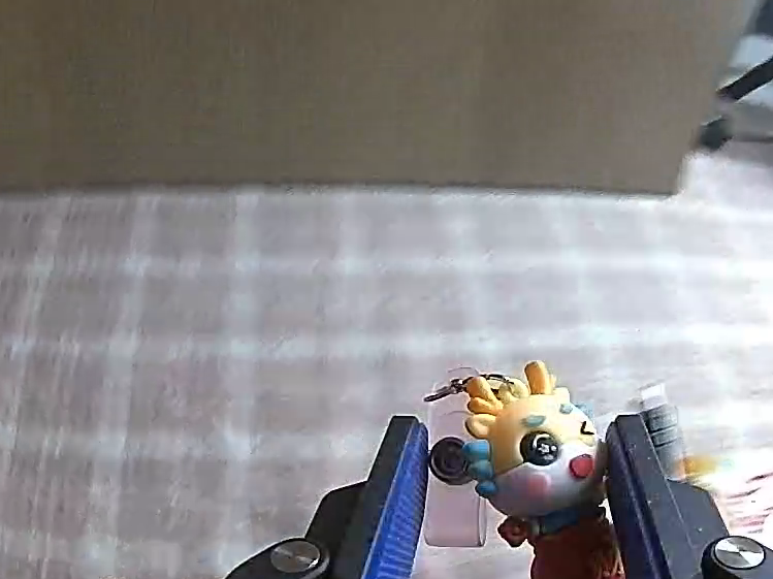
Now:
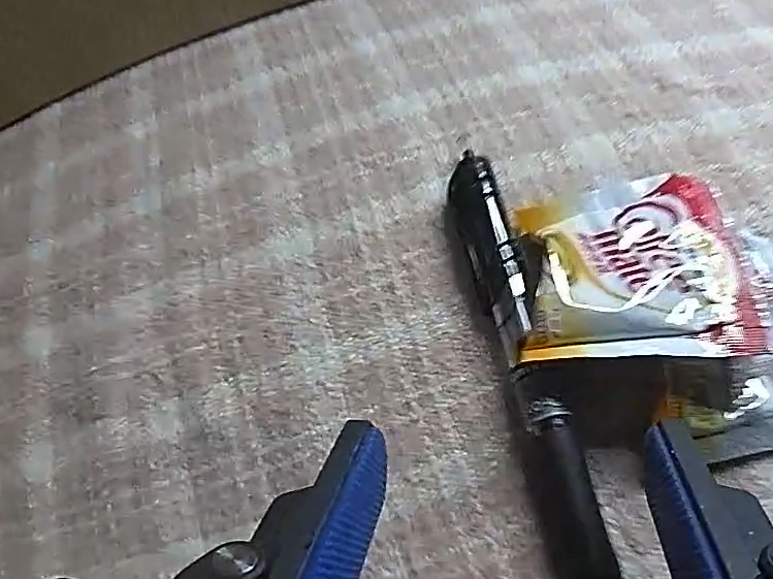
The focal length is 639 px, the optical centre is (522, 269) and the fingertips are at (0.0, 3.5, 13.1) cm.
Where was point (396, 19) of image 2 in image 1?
[589, 236]
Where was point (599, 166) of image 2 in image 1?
[732, 433]
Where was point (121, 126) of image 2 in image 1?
[319, 249]
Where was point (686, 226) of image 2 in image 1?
out of view
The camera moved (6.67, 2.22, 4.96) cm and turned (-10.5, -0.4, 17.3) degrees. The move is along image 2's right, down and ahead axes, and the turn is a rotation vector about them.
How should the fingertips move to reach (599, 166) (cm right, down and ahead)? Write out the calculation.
Match in image 1: (732, 433)
Lens distortion: too large to triangulate
Estimated depth ≈ 18.6 cm
Right of the camera = (x - centre x) · depth / focal length = (599 - 522) · 18.6 / 639 = 2.2 cm
Down from the camera = (y - centre y) · depth / focal length = (166 - 269) · 18.6 / 639 = -3.0 cm
From the fingertips = (right, down, depth) - fingertips = (2.2, -3.0, 18.6) - (0.0, 3.5, 13.1) = (2.2, -6.5, 5.5) cm
Between the fingers? no
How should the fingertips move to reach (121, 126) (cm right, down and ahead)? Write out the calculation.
Match in image 1: (319, 249)
Lens distortion: too large to triangulate
Estimated depth ≈ 19.9 cm
Right of the camera ≈ -14.9 cm
Down from the camera ≈ -5.3 cm
From the fingertips = (right, down, depth) - fingertips = (-14.9, -5.3, 19.9) - (0.0, 3.5, 13.1) = (-14.9, -8.8, 6.8) cm
Between the fingers? no
